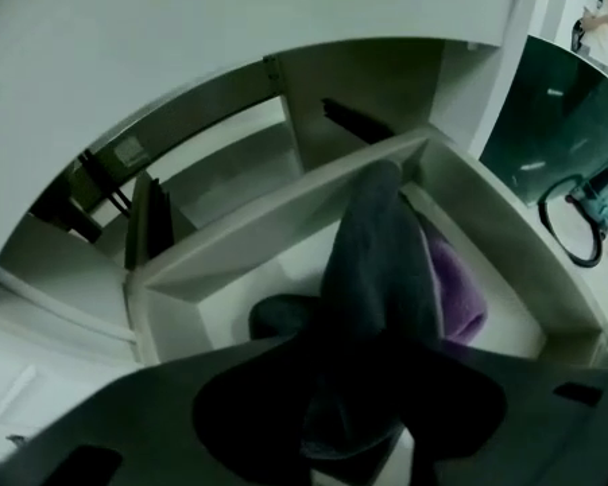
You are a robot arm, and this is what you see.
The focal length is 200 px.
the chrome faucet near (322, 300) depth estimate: Not in frame
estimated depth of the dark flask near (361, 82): Not in the image
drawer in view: Yes
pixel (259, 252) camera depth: 14.8 cm
